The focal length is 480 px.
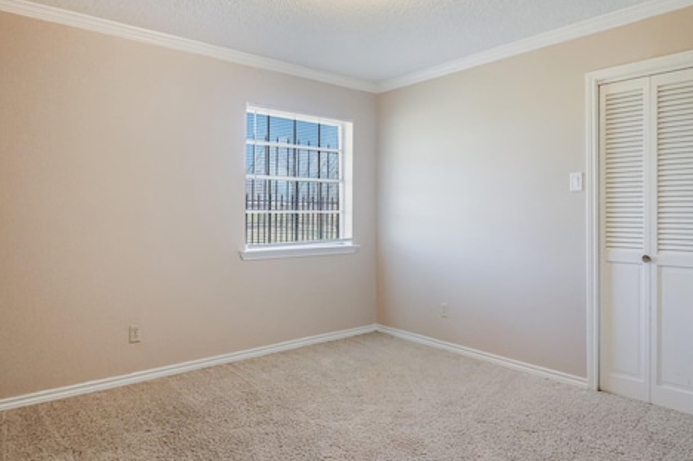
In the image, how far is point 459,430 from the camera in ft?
8.71

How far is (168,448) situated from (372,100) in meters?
3.59

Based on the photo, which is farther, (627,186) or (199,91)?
(199,91)

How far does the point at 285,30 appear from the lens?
344 centimetres

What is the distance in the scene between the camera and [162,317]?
3670 millimetres

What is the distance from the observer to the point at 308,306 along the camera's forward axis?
4.47 meters

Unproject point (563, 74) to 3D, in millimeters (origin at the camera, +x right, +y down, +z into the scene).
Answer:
(1564, -1119, 3380)

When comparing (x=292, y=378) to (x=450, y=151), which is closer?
(x=292, y=378)

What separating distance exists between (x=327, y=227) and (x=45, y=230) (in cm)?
235

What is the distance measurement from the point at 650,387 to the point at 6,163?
4.26 meters

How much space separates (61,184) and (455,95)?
307 centimetres

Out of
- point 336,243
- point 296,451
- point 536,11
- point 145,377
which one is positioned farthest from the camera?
point 336,243

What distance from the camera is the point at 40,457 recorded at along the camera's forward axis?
2.47 metres

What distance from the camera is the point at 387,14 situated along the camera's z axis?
10.2 feet

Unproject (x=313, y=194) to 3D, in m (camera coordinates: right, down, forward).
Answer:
(-0.31, -0.34, 4.65)

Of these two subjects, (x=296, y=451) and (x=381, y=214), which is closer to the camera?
(x=296, y=451)

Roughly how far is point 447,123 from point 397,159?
687mm

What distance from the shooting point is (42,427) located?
2.81 m

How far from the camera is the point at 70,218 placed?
3279 millimetres

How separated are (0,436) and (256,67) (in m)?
3.05

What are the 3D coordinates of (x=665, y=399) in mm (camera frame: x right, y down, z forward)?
(1996, 1055, 2923)

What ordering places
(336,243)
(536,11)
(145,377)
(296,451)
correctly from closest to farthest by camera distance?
1. (296,451)
2. (536,11)
3. (145,377)
4. (336,243)

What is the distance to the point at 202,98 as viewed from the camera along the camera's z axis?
3818mm
